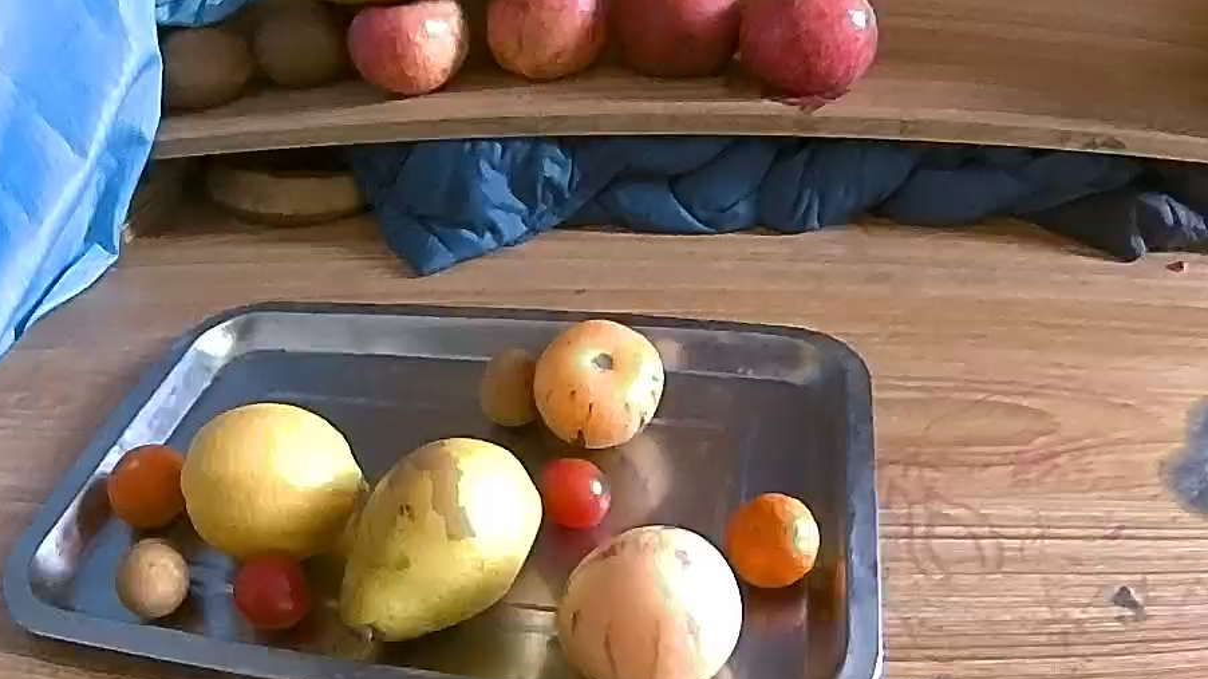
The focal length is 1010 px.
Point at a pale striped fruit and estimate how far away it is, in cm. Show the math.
Position in the image: (651, 610)
Opposite edges: (557, 613), (742, 613)
Apparent size = 742 - 557 = 185 px
Physical size ≈ 5.2 cm
Depth = focal length × physical size / apparent size = 1010 × 5.2 / 185 = 28.4 cm
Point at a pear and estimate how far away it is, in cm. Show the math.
Position in the image: (441, 540)
Opposite edges: (380, 642), (494, 443)
Apparent size = √((494 - 380)² + (642 - 443)²) = 229 px
Physical size ≈ 7.0 cm
Depth = focal length × physical size / apparent size = 1010 × 7.0 / 229 = 30.9 cm
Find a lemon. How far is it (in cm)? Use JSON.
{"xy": [269, 480], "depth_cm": 31.9}
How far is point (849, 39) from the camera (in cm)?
44.8
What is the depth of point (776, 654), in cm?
29.9
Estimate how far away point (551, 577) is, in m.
0.331
